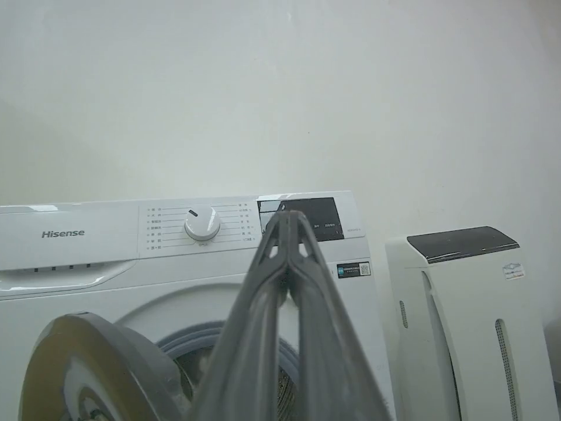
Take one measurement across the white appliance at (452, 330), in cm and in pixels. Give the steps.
True span ≈ 39.4 cm
Opposite edges: (399, 337), (540, 321)
Span in pixels = √((540 - 399)² + (337 - 321)²) = 142 px
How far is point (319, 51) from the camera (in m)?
1.129
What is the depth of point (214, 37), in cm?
105.7
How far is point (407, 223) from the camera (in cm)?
107.4
